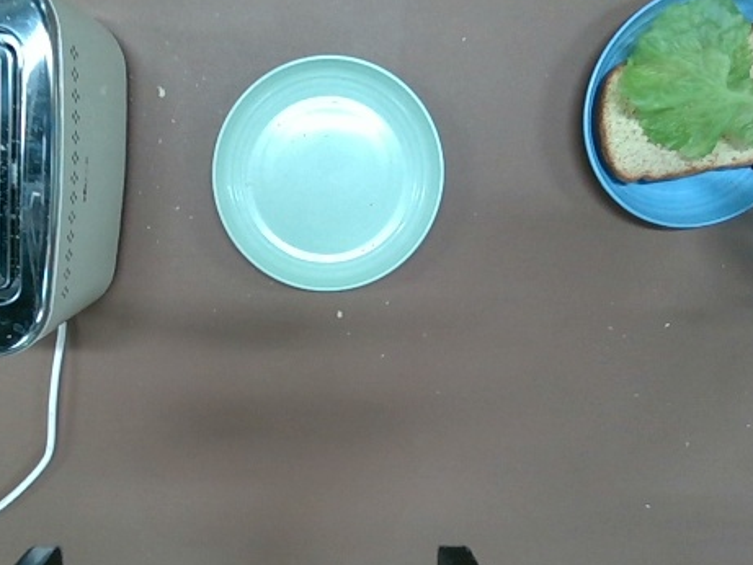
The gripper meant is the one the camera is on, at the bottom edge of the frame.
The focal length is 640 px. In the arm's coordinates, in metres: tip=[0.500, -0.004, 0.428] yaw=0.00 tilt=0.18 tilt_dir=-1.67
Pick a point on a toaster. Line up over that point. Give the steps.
Toaster: pixel (17, 75)
Going straight down, the gripper lands at: (289, 264)
Offset right in the picture ≈ -0.156 m
Offset up in the picture ≈ 0.148 m
Picture right, in the arm's axes = (cos(yaw), sin(yaw)) = (cos(0.00), sin(0.00)) = (1.000, 0.000)
Picture up, in the arm's axes = (-sin(yaw), cos(yaw)) = (0.000, 1.000)
Move = offset right × picture right + offset up × picture up = -0.156 × (1.000, 0.000) + 0.148 × (0.000, 1.000) = (-0.156, 0.148) m
Goal = tip + move = (0.500, -0.004) + (-0.156, 0.148) = (0.344, 0.144) m
Length of the move = √((-0.156)² + 0.148²) = 0.215 m
Lined up before the move (within 0.02 m)? 0.215 ≥ 0.02, so no
